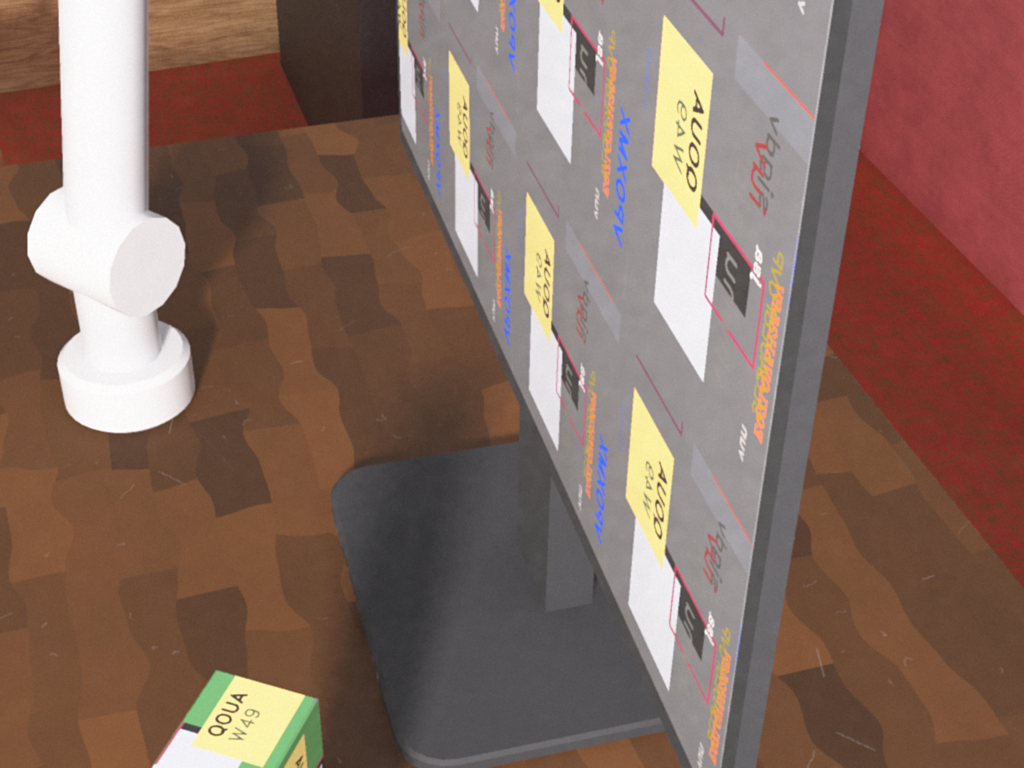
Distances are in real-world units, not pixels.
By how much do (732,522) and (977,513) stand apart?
5.782 ft

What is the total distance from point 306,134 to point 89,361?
1.187 feet

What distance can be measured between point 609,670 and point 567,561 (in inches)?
2.25

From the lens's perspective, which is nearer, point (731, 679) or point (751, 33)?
point (751, 33)

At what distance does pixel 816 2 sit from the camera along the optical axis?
1.242 feet

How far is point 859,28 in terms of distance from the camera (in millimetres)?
366

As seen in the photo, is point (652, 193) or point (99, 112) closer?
point (652, 193)

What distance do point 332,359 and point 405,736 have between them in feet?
1.039

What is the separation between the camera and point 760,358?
0.446 metres

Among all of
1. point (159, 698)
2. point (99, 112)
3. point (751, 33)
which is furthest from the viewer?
point (99, 112)

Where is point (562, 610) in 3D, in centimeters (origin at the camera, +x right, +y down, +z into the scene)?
(2.6, 11.5, 80.8)

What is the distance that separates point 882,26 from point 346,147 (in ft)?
5.979

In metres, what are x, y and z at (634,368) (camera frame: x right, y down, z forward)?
(0.044, -0.006, 0.564)

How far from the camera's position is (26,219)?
1121 mm

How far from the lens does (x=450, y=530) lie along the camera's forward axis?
855 mm

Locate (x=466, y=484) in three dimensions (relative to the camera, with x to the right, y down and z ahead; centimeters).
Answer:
(-2.5, 5.6, 88.5)

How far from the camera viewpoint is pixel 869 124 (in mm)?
2900

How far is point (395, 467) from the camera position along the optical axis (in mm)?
896

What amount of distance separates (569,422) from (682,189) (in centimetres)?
19.3

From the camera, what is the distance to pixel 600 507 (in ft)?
2.086

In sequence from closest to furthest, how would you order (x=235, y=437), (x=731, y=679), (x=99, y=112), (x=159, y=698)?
1. (x=731, y=679)
2. (x=159, y=698)
3. (x=99, y=112)
4. (x=235, y=437)

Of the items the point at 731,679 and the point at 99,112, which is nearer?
the point at 731,679

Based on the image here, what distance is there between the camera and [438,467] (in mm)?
897
